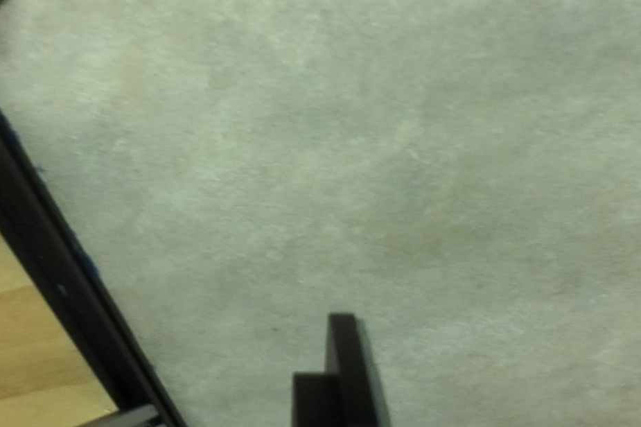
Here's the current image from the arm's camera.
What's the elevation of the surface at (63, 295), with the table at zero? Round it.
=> It's 0.02 meters up.
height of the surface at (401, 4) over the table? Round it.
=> It's 0.00 meters up.
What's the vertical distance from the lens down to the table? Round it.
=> The camera is at 0.27 meters.
